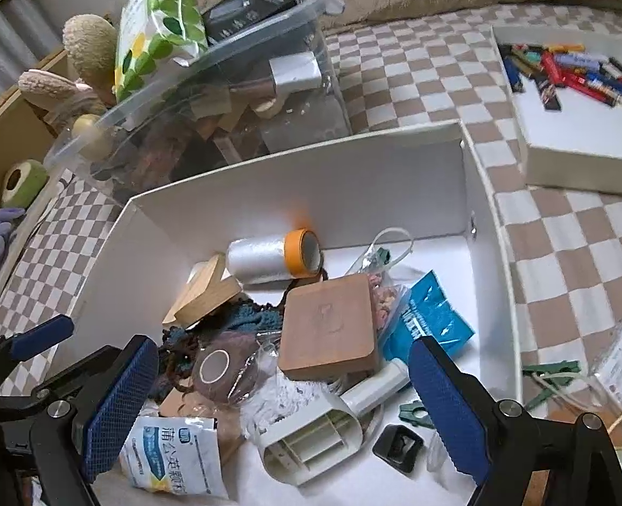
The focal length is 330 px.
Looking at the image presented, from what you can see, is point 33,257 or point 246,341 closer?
point 246,341

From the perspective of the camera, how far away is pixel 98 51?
26.9cm

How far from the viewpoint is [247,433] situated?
0.636 ft

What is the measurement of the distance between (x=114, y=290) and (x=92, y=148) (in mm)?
172

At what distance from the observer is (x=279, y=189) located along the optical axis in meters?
0.263

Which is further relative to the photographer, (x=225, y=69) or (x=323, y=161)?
(x=225, y=69)

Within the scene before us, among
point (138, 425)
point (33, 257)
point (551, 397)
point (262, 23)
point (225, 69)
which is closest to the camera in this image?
point (551, 397)

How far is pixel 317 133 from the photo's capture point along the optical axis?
357 mm

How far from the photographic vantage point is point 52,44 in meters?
0.815

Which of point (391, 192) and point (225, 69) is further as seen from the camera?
point (225, 69)

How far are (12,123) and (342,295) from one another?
45.55 inches

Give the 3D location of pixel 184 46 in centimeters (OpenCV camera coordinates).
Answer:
(-10.2, -17.2, 22.2)

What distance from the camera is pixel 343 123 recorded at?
0.357m

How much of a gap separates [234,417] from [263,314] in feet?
0.293

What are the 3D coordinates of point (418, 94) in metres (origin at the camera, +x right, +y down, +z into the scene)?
(0.153, -0.218, 0.407)

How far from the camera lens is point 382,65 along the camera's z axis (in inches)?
18.99

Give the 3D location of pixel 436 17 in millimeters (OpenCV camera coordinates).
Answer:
(281, -499, 544)

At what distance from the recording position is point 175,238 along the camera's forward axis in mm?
344

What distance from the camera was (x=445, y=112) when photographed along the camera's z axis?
37.0 centimetres

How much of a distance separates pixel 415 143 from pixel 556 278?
16.2 centimetres

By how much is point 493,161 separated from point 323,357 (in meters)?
0.268

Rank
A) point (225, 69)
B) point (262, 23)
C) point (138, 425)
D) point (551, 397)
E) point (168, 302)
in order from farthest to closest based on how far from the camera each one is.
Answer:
point (168, 302)
point (225, 69)
point (262, 23)
point (138, 425)
point (551, 397)

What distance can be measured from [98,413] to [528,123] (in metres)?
0.443
